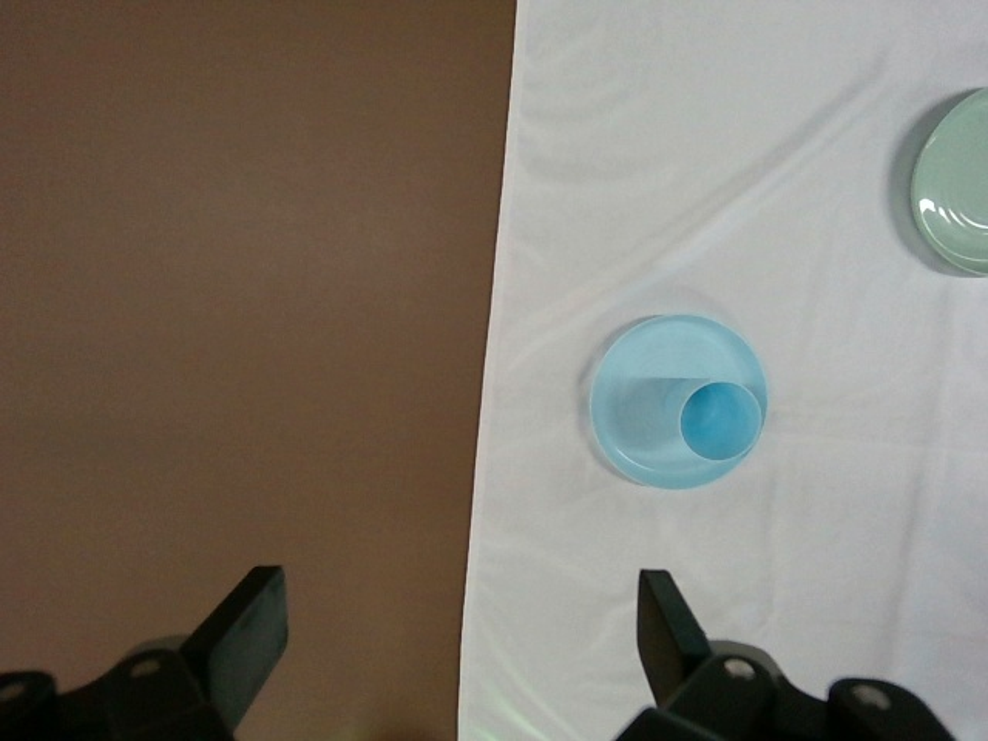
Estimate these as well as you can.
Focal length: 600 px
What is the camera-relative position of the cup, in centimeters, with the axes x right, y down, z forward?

(21.8, 4.4, 58.4)

